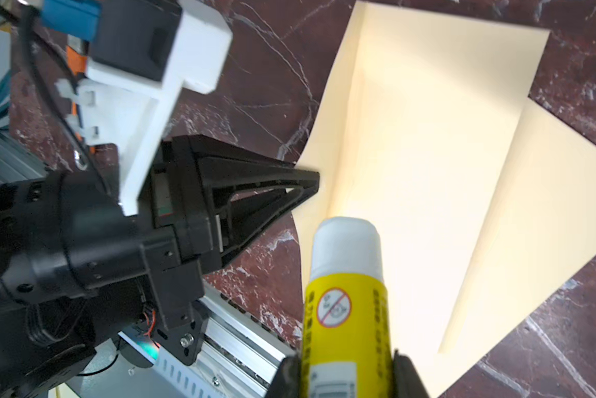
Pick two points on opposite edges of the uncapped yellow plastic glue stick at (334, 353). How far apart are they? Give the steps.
Real size ≈ 2.2 cm
Opposite edges: (302, 353), (390, 353)
Size in pixels = 390 - 302 = 88 px
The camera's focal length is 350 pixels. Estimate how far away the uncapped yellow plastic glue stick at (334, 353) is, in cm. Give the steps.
Distance from the camera = focal length × real size / size in pixels = 350 × 2.2 / 88 = 8.8 cm
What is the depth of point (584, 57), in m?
0.20
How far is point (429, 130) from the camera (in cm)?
23.9
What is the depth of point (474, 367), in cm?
25.7
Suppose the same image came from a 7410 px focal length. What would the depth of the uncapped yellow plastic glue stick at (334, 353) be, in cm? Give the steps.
Distance from the camera = focal length × real size / size in pixels = 7410 × 2.2 / 88 = 185.3 cm
